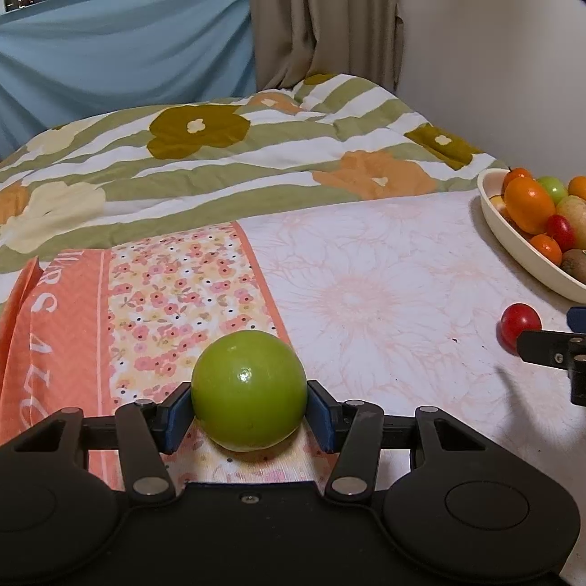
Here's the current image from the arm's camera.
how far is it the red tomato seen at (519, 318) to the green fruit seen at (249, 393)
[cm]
18.5 centimetres.
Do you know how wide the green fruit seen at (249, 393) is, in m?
0.047 metres.
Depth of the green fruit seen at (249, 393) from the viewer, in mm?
121 millimetres.
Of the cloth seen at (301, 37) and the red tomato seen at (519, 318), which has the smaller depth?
The red tomato.
